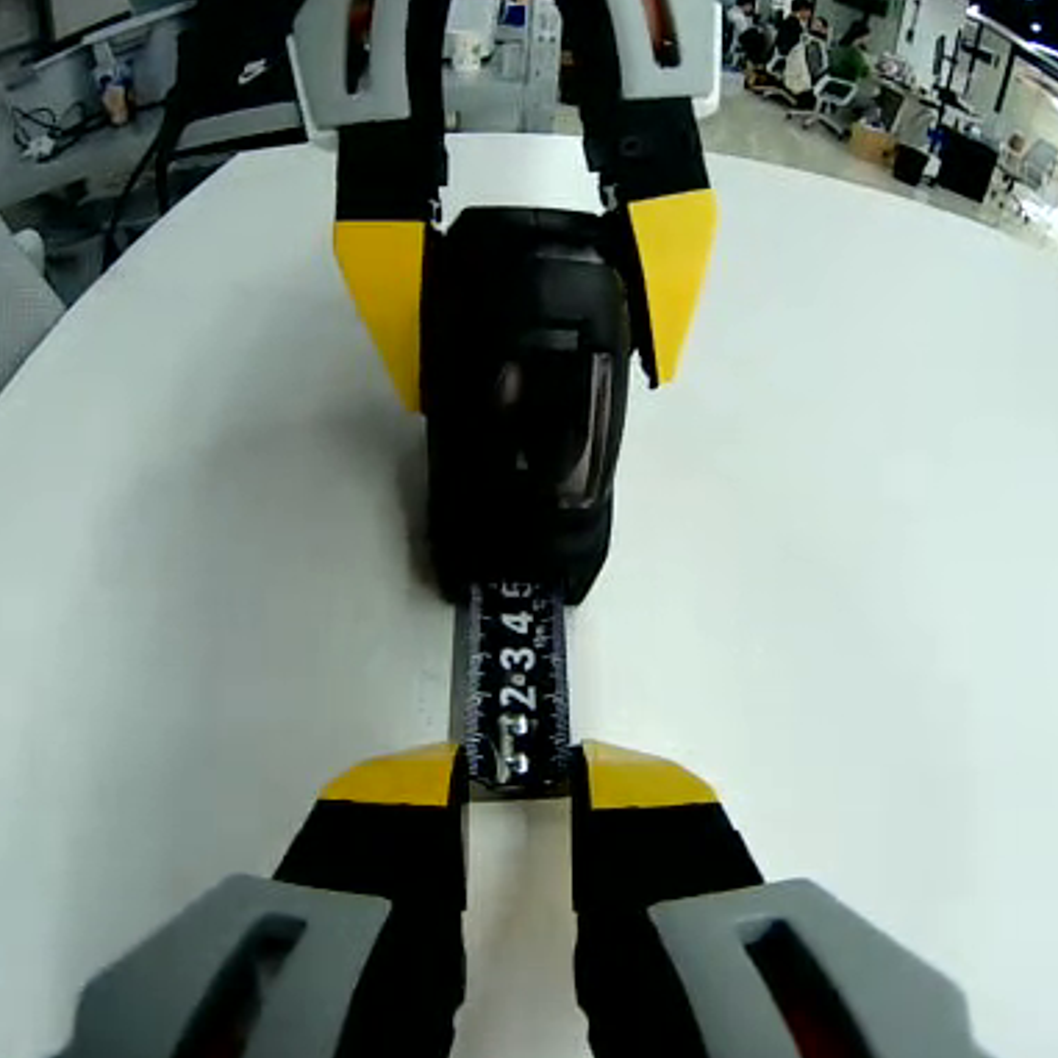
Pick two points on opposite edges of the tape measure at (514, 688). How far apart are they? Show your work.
True size: about 2.3 cm
Edges: (462, 688), (565, 688)
Size in the image = 565 - 462 = 103 px
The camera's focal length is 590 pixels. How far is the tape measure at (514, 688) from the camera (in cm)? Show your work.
Distance = focal length * true size / size in the image = 590 * 2.3 / 103 = 13.2 cm
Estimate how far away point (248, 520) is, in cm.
17.4
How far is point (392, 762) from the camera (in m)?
0.092
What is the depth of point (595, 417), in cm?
12.5
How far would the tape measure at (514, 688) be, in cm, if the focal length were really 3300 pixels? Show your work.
Distance = focal length * true size / size in the image = 3300 * 2.3 / 103 = 73.7 cm
